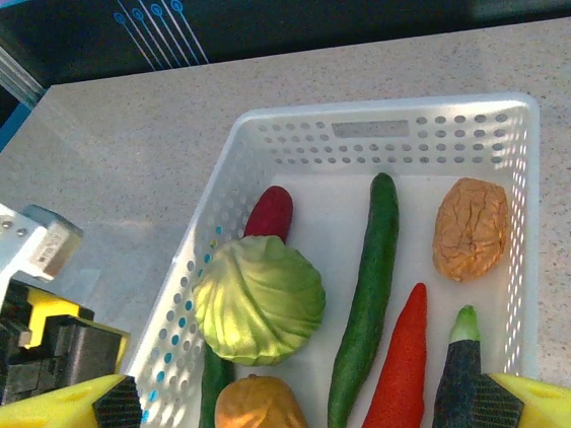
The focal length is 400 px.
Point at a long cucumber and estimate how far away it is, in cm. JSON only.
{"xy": [367, 298], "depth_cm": 30.5}
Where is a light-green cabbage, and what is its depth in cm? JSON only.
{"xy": [260, 298], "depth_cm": 27.4}
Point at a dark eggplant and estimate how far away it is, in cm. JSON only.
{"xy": [461, 406], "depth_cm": 25.3}
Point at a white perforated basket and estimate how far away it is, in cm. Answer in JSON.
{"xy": [379, 112], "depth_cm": 33.0}
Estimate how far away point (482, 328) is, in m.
0.293
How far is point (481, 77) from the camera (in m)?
0.418
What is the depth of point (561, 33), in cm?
41.1
